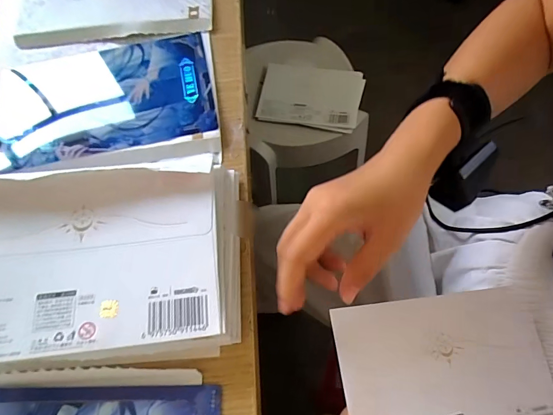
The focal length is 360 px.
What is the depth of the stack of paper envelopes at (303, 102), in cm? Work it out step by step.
Edge pixels: (260, 90), (360, 105)
Actual size: about 18.3 cm
Apparent size = sqrt((360 - 260)^2 + (105 - 90)^2) = 101 px
Depth = focal length * actual size / apparent size = 360 * 18.3 / 101 = 65.2 cm
